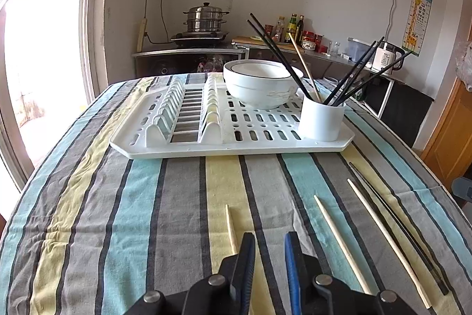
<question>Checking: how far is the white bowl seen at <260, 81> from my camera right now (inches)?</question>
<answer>12.7 inches or so.</answer>
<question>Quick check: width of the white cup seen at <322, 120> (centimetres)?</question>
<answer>Somewhere near 6.5 centimetres.</answer>
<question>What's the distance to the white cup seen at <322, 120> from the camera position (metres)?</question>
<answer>Approximately 0.301 metres.</answer>
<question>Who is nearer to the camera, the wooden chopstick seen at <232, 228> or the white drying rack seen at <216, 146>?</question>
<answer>It looks like the wooden chopstick is nearer.</answer>
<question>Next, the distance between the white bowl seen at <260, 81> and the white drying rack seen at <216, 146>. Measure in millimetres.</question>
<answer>About 136 millimetres.</answer>
